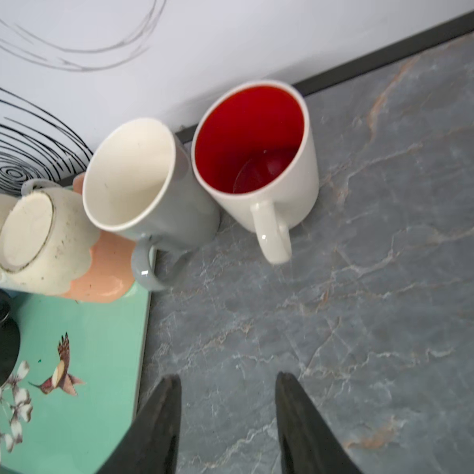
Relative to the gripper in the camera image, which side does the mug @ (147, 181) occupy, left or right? left
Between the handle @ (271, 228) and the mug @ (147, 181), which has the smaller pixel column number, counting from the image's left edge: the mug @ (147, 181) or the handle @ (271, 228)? the mug
